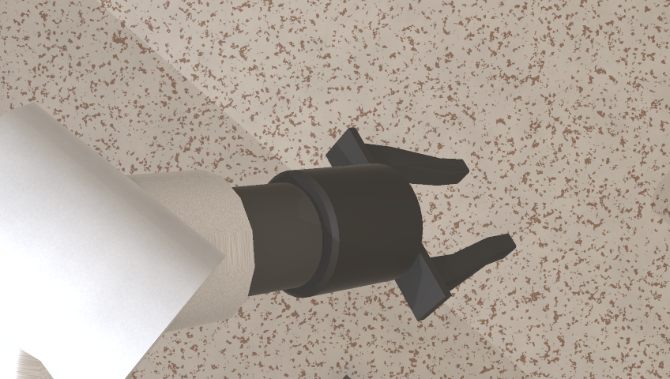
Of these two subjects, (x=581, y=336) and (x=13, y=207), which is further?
(x=581, y=336)

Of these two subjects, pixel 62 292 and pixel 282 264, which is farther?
pixel 282 264

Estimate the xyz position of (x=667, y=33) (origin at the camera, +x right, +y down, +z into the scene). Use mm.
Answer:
(505, -237, 1465)

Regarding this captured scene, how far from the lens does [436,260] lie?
0.49m

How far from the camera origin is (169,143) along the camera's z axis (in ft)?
4.82

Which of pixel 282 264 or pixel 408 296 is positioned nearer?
pixel 282 264

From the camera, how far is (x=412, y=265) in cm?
48.7

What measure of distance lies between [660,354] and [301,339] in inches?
21.81

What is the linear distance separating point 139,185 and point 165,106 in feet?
3.62

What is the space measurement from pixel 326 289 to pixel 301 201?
0.04 meters

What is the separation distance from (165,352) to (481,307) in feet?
1.61

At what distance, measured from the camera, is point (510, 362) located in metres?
1.49

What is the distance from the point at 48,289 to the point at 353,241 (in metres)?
0.15

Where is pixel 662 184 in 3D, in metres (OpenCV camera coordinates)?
(0.501, -0.008, 1.476)

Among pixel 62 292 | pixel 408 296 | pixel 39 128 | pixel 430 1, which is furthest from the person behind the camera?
pixel 430 1

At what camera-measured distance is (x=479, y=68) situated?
57.71 inches

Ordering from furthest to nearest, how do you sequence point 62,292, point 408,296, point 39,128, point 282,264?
point 408,296 → point 282,264 → point 39,128 → point 62,292

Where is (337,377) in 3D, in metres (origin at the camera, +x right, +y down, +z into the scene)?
(0.004, 0.289, 1.486)

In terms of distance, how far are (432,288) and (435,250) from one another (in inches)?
39.63

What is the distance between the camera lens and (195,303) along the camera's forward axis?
1.271 feet

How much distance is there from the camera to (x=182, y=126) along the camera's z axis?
146.7cm

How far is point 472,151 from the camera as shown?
1.47 metres

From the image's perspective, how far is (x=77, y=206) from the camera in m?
0.34
